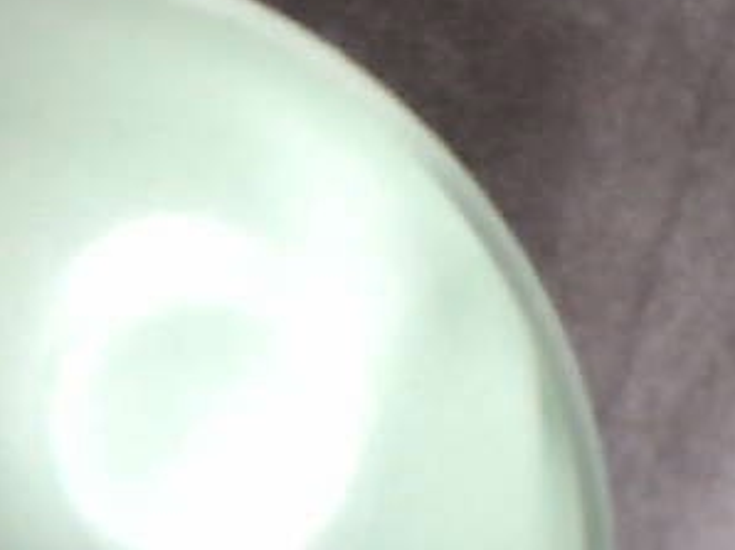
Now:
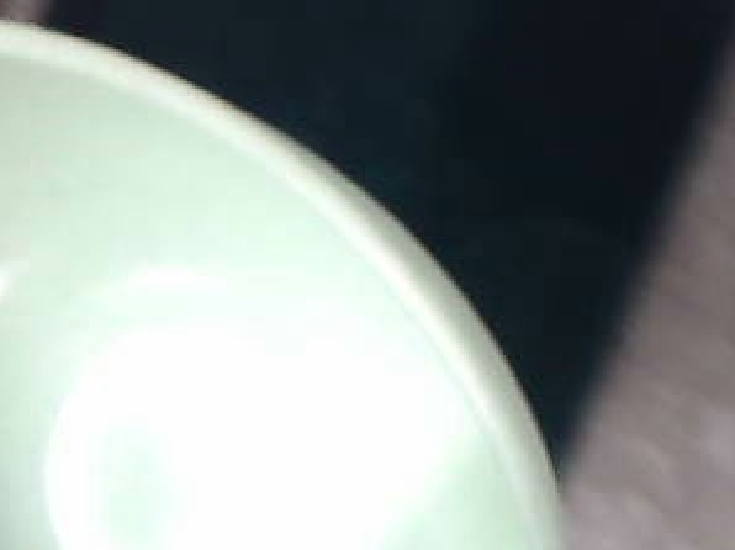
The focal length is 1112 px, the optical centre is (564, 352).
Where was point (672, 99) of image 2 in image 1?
out of view
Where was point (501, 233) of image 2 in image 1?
out of view
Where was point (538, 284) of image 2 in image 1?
out of view
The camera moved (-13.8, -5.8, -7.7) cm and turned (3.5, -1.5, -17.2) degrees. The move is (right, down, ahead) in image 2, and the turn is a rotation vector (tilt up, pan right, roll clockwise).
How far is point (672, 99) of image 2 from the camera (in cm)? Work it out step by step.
In image 1: out of view, so can't triangulate
Depth by eye: about 25.6 cm
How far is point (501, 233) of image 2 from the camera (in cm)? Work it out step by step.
In image 1: out of view, so can't triangulate
Depth by eye: about 26.4 cm
